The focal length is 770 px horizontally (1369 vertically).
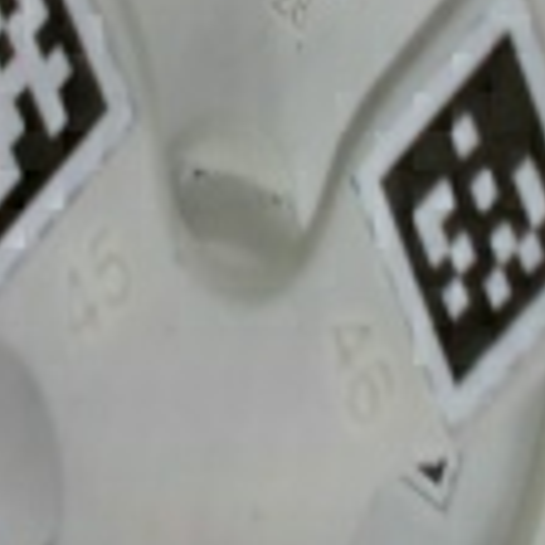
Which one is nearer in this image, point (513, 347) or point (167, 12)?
point (513, 347)

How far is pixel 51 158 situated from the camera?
0.10 metres

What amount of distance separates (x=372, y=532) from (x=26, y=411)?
0.331 feet

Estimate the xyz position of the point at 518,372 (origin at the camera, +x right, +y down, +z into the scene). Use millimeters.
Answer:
(33, 7, 103)

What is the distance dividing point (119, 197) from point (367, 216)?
0.03 m

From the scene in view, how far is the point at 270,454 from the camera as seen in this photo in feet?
0.35

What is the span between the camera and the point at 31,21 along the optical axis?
0.317ft

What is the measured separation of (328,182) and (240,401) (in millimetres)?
21

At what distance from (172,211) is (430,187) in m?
0.03

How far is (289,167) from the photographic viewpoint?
0.697 feet

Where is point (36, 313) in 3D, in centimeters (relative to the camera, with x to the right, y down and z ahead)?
(-3.1, 0.3, 10.2)

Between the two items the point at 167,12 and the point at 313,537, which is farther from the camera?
the point at 167,12

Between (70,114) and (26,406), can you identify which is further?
(26,406)

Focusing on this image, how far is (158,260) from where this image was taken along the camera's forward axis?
0.10 meters

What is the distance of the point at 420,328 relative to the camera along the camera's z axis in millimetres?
103

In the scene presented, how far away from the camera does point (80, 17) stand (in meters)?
0.10

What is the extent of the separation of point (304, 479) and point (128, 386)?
0.03 meters

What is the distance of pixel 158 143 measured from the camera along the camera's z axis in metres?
0.10

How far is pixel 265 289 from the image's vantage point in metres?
0.10

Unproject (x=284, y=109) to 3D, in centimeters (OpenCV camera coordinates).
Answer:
(0.3, -2.5, 21.0)
